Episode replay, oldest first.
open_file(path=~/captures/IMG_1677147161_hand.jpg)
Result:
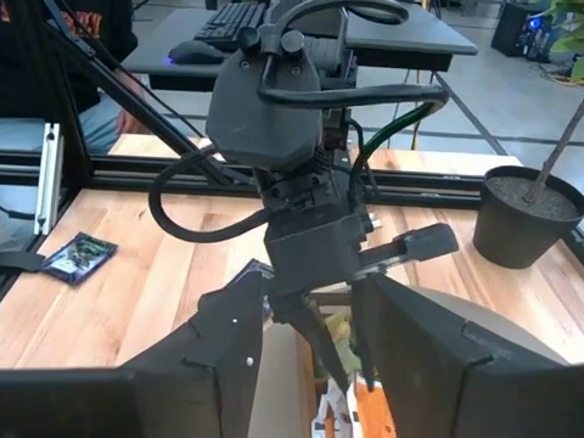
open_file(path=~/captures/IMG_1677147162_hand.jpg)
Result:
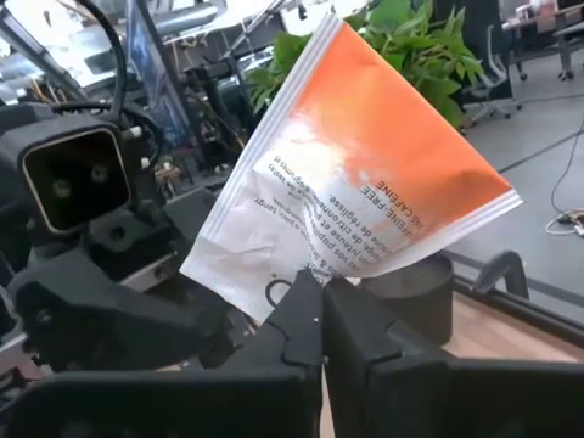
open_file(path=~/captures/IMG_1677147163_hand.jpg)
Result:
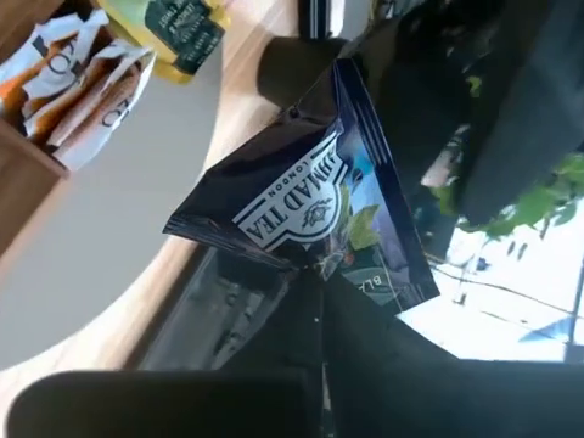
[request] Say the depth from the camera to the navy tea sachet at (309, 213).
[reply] 0.110 m
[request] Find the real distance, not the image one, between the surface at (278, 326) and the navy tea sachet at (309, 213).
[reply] 0.044 m
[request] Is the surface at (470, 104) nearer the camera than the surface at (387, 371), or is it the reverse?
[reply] the surface at (387, 371)
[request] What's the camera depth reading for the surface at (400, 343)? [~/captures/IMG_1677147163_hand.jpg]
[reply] 0.066 m
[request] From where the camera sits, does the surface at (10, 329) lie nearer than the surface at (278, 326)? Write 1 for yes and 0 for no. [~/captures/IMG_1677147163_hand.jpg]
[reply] 0
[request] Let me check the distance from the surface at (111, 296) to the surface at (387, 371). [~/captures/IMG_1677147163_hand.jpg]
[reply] 0.395 m
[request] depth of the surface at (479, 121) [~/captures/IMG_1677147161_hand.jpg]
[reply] 3.039 m
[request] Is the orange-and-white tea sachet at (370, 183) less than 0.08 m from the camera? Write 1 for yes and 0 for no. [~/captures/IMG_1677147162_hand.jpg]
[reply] 0
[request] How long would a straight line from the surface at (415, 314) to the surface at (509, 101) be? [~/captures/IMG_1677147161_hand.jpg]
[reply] 3.916 m
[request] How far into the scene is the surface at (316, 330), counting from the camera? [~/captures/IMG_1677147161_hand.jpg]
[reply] 0.267 m
